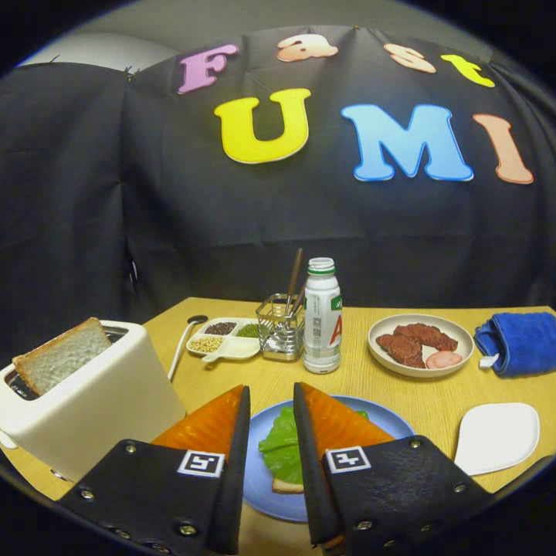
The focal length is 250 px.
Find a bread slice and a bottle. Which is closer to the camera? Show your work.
Bread slice: pixel (61, 356), depth ~ 15.4 cm
Bottle: pixel (321, 315), depth ~ 34.8 cm
Compare the depths: 15.4 < 34.8
Answer: bread slice
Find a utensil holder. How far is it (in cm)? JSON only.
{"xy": [280, 327], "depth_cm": 43.5}
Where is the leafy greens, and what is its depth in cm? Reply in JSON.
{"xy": [280, 452], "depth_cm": 20.9}
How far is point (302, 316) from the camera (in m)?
0.43
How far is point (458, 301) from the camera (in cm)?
59.5
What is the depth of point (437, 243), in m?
0.57
